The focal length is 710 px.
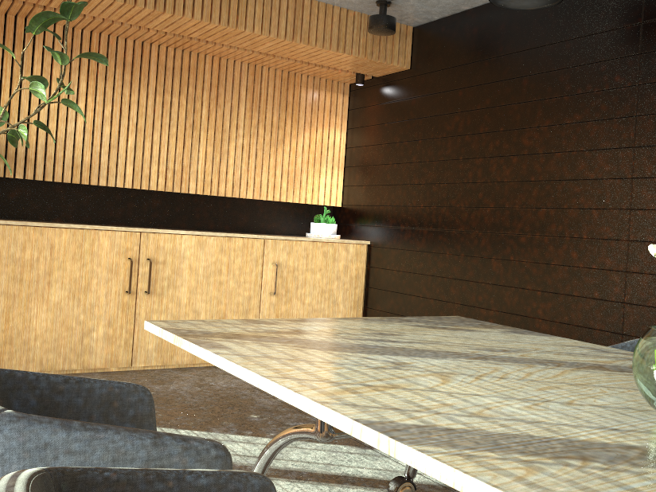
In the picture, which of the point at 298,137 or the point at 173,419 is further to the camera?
the point at 298,137

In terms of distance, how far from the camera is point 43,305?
5.97 m

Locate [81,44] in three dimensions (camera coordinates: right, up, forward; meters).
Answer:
(-2.29, 1.87, 6.61)

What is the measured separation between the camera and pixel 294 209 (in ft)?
26.4

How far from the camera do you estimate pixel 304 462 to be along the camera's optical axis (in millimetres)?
4192

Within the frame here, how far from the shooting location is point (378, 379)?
2.19 m

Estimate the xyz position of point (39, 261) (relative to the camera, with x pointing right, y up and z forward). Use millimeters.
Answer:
(-2379, -126, 5930)

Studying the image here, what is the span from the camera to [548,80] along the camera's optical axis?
18.3 feet

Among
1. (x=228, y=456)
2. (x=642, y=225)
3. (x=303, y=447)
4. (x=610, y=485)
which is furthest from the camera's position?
(x=642, y=225)

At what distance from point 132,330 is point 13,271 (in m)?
1.12

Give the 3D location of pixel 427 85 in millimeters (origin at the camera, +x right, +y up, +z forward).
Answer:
(978, 1583, 6890)

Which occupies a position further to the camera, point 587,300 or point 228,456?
point 587,300

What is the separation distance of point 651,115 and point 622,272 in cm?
111

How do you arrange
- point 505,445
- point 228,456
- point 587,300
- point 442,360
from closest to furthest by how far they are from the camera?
point 505,445 < point 228,456 < point 442,360 < point 587,300

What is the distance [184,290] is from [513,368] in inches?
178

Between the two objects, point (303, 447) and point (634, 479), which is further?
point (303, 447)

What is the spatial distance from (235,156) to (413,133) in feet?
6.19

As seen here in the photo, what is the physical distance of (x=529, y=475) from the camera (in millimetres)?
1375

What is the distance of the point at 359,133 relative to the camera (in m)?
7.89

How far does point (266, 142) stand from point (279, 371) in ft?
18.4

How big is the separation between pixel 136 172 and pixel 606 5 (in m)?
4.44

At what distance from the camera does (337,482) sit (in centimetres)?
390

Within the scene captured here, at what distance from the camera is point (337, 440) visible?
466 cm
